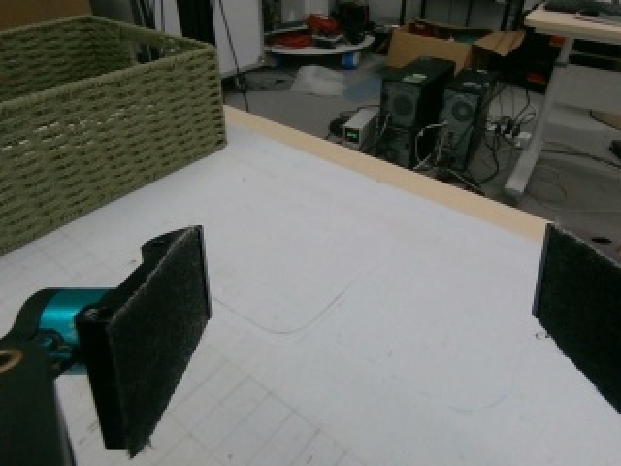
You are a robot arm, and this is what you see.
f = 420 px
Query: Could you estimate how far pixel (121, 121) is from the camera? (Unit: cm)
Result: Roughly 40.6 cm
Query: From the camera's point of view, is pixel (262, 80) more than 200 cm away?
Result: Yes
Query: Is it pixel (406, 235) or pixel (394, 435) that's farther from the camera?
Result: Pixel (406, 235)
